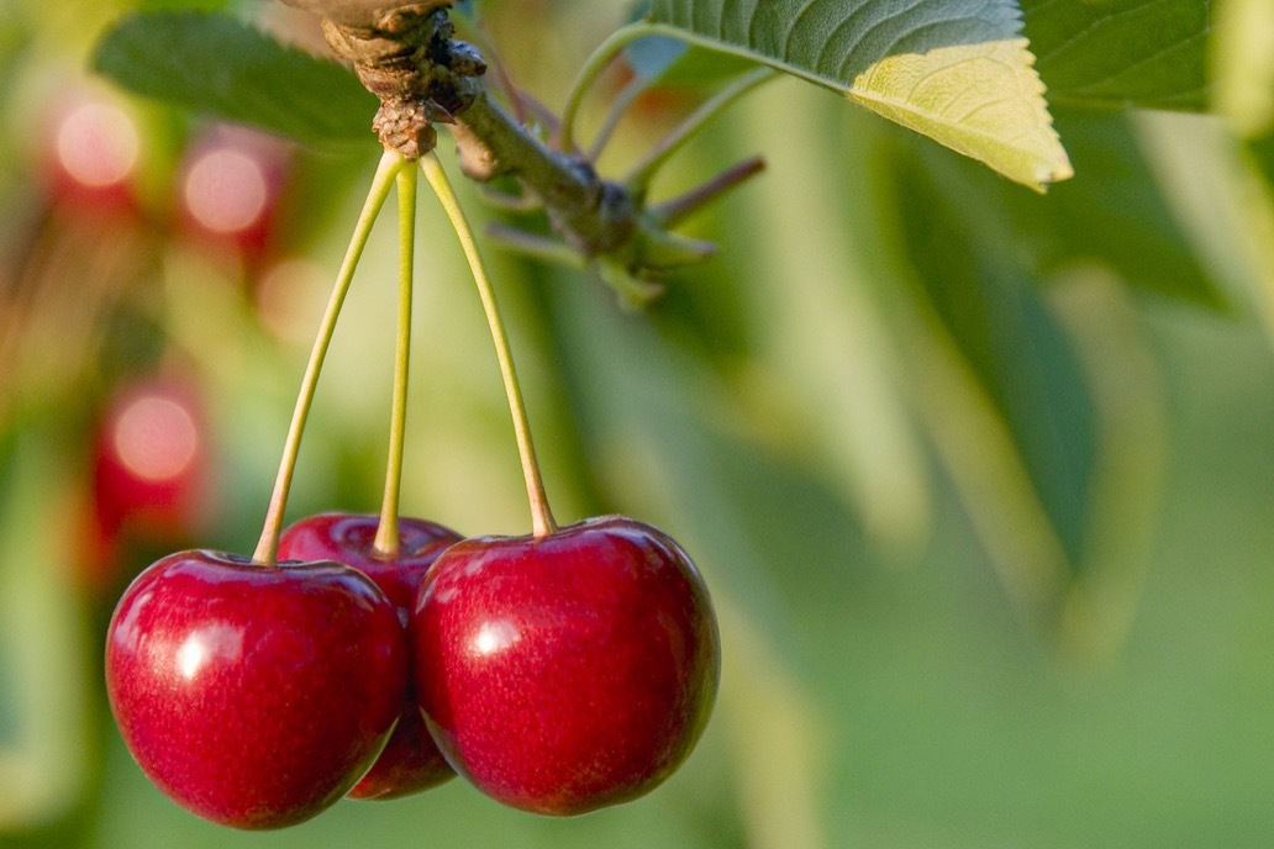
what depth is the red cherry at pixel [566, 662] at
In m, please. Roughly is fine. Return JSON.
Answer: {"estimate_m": 0.17}
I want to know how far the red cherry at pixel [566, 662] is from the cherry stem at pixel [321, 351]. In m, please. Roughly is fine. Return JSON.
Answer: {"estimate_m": 0.03}
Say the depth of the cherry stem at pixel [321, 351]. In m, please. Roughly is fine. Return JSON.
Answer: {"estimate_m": 0.18}
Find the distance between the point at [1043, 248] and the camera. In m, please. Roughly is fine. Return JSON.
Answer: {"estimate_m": 0.27}
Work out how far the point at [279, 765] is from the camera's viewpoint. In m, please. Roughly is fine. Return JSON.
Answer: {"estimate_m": 0.18}
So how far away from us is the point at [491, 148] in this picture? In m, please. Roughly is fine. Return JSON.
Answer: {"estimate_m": 0.18}
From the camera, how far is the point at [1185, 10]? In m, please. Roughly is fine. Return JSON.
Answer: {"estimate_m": 0.17}
